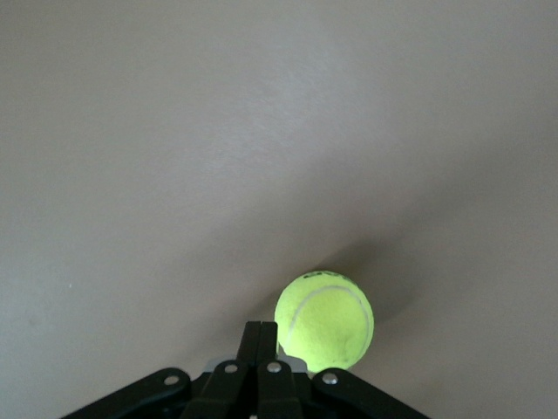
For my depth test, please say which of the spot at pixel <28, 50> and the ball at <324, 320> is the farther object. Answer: the spot at pixel <28, 50>
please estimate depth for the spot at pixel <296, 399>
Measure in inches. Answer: 3.7 in
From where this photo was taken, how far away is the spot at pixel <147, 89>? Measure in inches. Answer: 9.4 in
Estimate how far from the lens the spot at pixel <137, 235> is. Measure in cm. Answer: 25.2 cm
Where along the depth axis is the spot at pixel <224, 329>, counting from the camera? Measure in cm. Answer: 25.9 cm
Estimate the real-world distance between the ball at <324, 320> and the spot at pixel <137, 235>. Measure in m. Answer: 0.150 m
